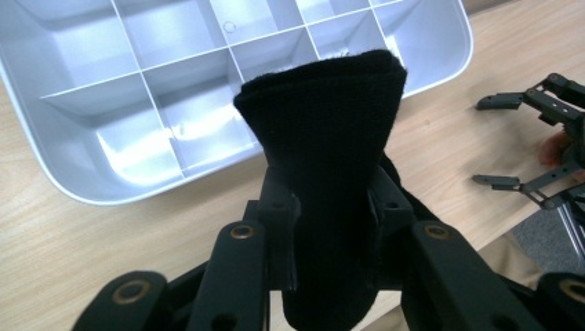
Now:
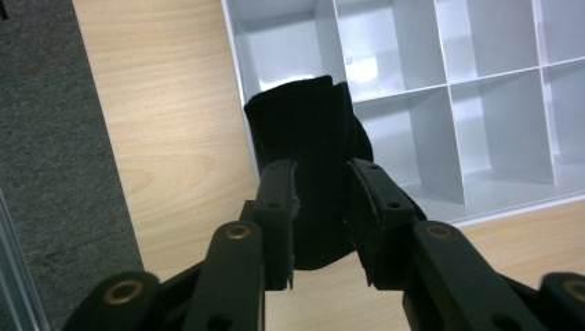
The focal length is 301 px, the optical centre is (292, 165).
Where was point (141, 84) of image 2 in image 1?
out of view
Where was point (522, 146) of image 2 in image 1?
hidden
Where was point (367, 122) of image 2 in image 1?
[192, 99]
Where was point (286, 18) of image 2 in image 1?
[91, 16]
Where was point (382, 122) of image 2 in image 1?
[207, 97]
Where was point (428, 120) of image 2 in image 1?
[236, 84]
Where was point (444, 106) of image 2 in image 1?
[234, 66]
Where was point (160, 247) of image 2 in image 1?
out of view
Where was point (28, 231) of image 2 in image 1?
out of view
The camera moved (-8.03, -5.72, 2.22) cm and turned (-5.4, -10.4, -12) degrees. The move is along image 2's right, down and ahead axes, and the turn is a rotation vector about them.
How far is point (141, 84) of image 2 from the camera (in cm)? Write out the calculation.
Same point in image 1: out of view, so can't triangulate
Depth by eye: about 21.8 cm
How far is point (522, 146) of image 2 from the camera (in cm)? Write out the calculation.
Same point in image 1: hidden, so can't triangulate
Depth by eye: about 20.7 cm
